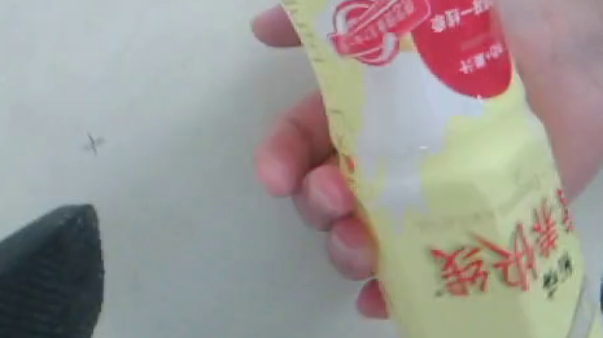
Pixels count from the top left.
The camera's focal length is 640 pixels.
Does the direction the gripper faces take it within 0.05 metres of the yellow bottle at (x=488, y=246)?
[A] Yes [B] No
[A] Yes
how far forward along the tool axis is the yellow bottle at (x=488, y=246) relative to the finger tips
0.009 metres
